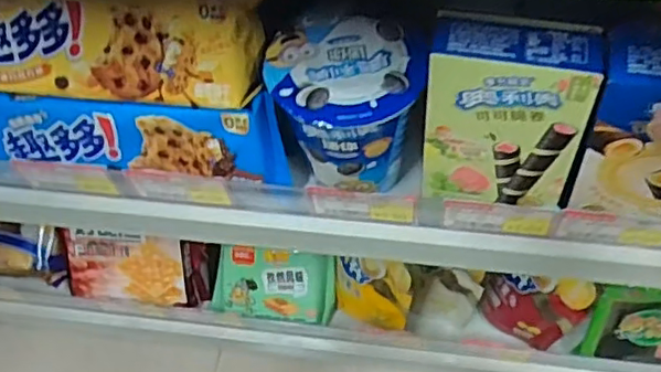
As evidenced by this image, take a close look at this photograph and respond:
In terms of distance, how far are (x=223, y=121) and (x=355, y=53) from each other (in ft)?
0.318

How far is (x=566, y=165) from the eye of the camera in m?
0.393

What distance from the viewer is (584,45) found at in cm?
34.3

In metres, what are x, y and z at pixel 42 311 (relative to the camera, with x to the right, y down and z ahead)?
(-0.316, 0.138, 0.758)

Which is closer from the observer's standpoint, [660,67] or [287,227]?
[660,67]

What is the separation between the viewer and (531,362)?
0.678 metres

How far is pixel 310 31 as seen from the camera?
1.394ft

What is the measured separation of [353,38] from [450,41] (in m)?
0.085

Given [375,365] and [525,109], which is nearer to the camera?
[525,109]

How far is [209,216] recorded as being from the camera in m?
0.484

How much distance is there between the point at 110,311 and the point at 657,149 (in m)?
0.576

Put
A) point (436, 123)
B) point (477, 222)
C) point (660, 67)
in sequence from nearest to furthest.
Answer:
point (660, 67) < point (436, 123) < point (477, 222)

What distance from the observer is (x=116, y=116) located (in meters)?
0.450

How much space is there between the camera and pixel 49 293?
0.747m

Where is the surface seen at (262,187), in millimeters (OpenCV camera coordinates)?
(-47, 1, 470)

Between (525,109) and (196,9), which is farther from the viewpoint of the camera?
(196,9)

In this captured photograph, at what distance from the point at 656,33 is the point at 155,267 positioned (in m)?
0.526

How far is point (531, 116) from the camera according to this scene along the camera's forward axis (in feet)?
1.203

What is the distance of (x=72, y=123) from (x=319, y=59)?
0.177 meters

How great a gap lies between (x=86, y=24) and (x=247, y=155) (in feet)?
0.425

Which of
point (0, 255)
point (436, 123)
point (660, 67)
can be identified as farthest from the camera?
point (0, 255)

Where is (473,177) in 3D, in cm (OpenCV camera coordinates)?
(8.9, -0.5, 42.5)

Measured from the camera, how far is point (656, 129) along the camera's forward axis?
1.113ft
